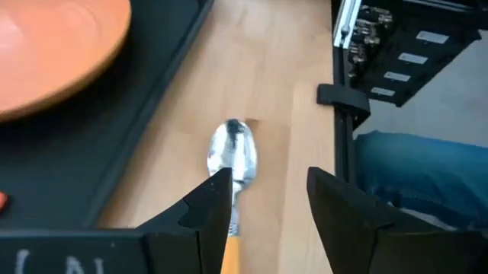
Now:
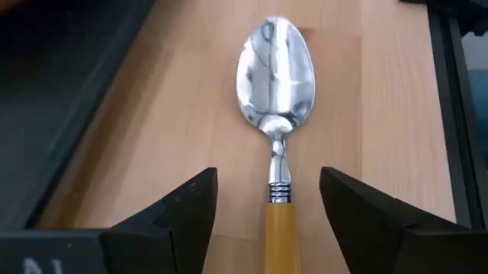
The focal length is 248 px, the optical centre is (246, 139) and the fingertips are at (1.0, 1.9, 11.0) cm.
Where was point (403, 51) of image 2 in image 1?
[316, 138]
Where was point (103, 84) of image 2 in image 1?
[131, 146]
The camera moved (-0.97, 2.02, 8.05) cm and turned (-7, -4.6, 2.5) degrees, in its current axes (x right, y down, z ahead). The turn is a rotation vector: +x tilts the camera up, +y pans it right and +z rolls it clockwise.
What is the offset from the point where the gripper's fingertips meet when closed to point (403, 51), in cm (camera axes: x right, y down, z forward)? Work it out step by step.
Same point in image 1: (316, 138)
Lens distortion: small
Without the rotation = (316, 138) rotated by (7, 4.6, -2.5) degrees = (338, 103)
Parallax in x = 338 - 403 = -65 px
Pixels from centre = 338 - 246 = 92 px
Depth = (focal length · move right - pixels from centre · move ahead) / parallax = (248 · (-0.97) - 92 · 8.05) / (-65) = (-240.56 - 740.6) / (-65) = -981.16 / (-65) = 15.1 cm
Right of the camera ≈ 9.7 cm
Down from the camera ≈ -5.5 cm
From the fingertips = (right, down, depth) - fingertips = (9.7, -5.5, 15.1) - (1.0, 1.9, 11.0) = (8.7, -7.4, 4.1) cm
If I closed now, would that point be between the fingertips? no
